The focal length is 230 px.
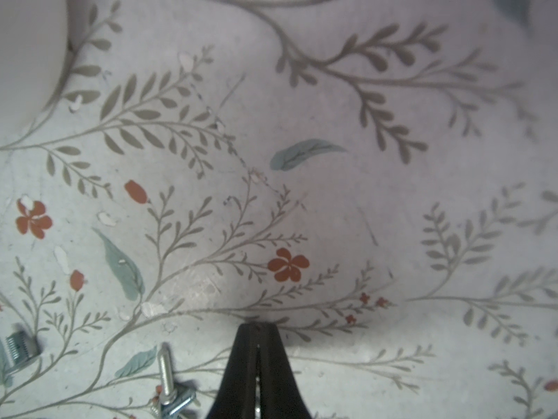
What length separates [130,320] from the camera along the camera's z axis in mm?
98

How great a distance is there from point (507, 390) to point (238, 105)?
0.479 ft

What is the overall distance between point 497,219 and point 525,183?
0.013 meters

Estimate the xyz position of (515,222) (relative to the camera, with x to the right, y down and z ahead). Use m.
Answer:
(0.078, 0.004, 0.085)

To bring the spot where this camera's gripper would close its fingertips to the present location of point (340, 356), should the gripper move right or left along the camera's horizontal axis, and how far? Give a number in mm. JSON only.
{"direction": "right", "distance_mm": 33}

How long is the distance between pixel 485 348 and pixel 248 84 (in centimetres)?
12.7

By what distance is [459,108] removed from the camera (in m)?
0.076

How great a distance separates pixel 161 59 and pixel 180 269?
0.233 ft

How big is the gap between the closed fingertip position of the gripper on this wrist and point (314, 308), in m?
0.025

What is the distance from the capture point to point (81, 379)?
10.8cm

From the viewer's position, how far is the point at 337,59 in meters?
0.073

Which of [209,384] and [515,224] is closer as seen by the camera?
[515,224]

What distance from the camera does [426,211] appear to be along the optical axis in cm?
8.5

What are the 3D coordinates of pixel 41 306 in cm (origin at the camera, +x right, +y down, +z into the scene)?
(-10.9, 4.2, 9.8)

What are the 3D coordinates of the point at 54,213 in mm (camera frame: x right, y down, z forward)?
(-91, 2, 86)

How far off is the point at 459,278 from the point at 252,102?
93mm

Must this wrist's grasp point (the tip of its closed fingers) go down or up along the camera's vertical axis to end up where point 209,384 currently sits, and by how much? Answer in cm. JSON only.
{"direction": "down", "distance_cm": 2.7}

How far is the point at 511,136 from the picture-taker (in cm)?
7.8

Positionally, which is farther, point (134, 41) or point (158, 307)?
point (158, 307)

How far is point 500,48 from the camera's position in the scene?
7.2 centimetres

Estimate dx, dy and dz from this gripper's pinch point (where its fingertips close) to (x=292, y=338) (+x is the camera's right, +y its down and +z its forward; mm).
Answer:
(14, 1, 3)

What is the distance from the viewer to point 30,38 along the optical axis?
0.177 ft

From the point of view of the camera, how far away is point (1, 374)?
109 millimetres

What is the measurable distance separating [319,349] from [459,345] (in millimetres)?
53

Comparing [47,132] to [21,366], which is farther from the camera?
[21,366]
